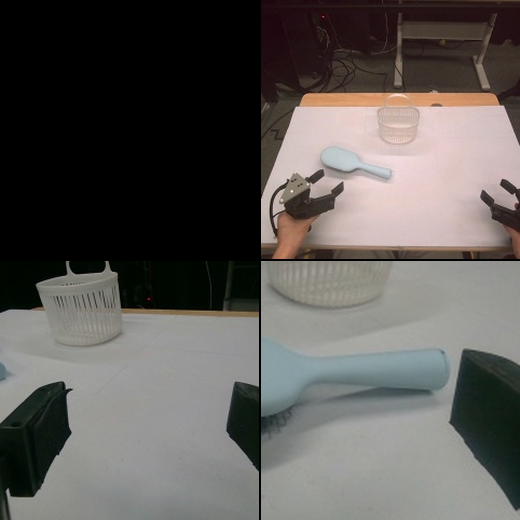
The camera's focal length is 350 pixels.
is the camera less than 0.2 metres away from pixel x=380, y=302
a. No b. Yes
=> a. No
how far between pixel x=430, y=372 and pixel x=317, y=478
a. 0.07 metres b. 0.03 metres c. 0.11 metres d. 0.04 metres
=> c. 0.11 metres
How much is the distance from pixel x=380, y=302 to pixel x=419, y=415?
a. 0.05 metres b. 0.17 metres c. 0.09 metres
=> b. 0.17 metres
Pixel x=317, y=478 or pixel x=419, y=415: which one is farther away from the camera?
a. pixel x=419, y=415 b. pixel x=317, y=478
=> a. pixel x=419, y=415
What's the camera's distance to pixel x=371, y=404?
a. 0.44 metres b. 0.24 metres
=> b. 0.24 metres
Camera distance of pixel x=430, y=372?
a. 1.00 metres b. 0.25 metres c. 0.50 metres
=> b. 0.25 metres
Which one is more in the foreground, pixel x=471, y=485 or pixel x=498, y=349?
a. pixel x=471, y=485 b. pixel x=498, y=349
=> a. pixel x=471, y=485
